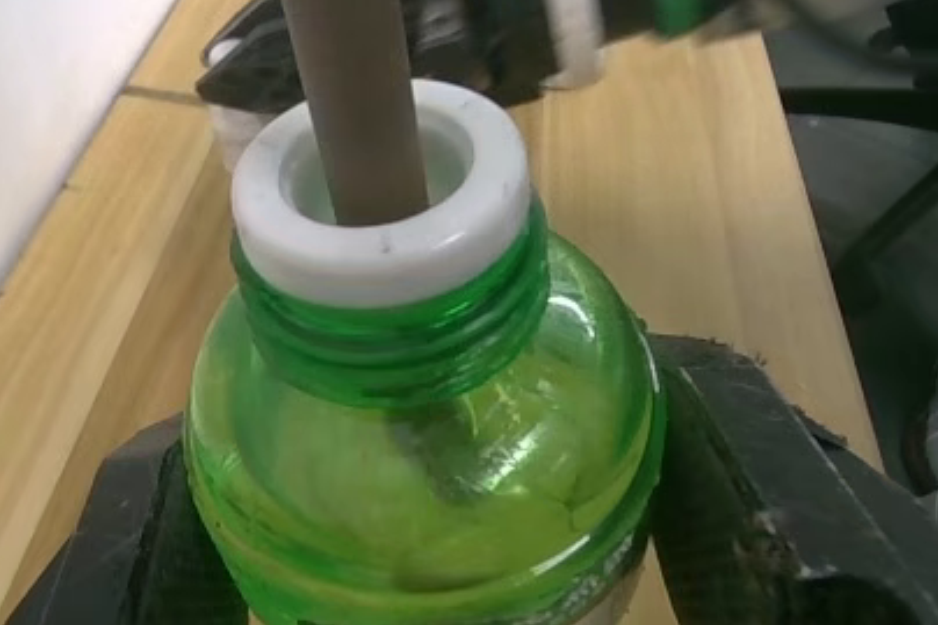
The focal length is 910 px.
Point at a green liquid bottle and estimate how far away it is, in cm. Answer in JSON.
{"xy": [423, 509], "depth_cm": 7.1}
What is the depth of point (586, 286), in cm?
7.8
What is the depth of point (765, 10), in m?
0.230
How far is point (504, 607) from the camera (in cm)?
7.1
